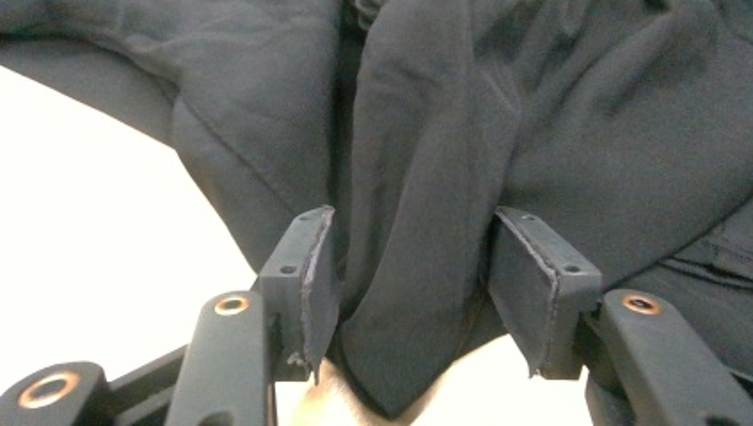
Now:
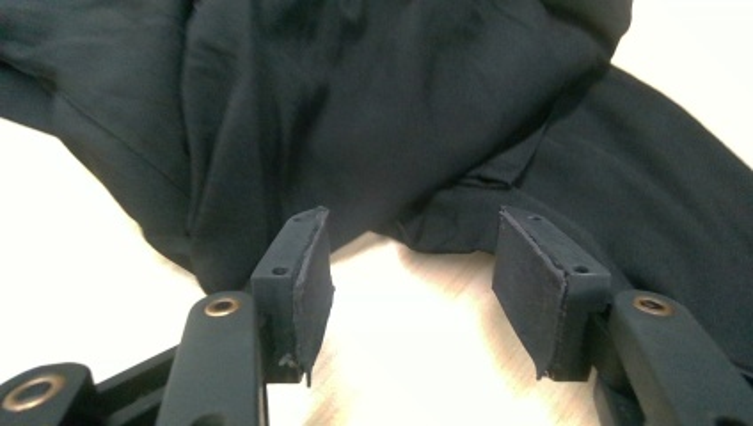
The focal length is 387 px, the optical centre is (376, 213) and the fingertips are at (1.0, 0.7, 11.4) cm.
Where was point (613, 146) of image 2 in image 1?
out of view
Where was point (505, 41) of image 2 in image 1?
[744, 72]
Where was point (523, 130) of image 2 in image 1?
[744, 198]
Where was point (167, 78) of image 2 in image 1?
[320, 98]
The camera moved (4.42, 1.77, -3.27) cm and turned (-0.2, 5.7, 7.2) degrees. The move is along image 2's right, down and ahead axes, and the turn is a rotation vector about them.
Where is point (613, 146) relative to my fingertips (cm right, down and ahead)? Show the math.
Same point in image 1: out of view, so can't triangulate
Depth ≈ 18.9 cm
Right of the camera = (x - centre x) · depth / focal length = (613 - 376) · 18.9 / 387 = 11.6 cm
Down from the camera = (y - centre y) · depth / focal length = (146 - 213) · 18.9 / 387 = -3.3 cm
Offset = (right, down, depth) - fingertips = (11.6, -3.3, 18.9) - (1.0, 0.7, 11.4) = (10.6, -4.0, 7.5) cm
Between the fingers? no
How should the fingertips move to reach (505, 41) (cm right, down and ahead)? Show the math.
Same point in image 1: (744, 72)
Lens distortion: small
Without the rotation = (744, 72) rotated by (0.2, -5.7, -7.2) degrees = (659, 43)
Disparity in x = 659 - 505 = 154 px
Pixels from centre = 659 - 376 = 283 px
Depth = (focal length · move right - pixels from centre · move ahead) / disparity = (387 · 4.42 - 283 · (-3.27)) / 154 = (1710.54 - (-925.41)) / 154 = 2635.95 / 154 = 17.1 cm
Right of the camera = (x - centre x) · depth / focal length = (505 - 376) · 17.1 / 387 = 5.7 cm
Down from the camera = (y - centre y) · depth / focal length = (41 - 213) · 17.1 / 387 = -7.6 cm
Offset = (right, down, depth) - fingertips = (5.7, -7.6, 17.1) - (1.0, 0.7, 11.4) = (4.7, -8.3, 5.7) cm
Between the fingers? no
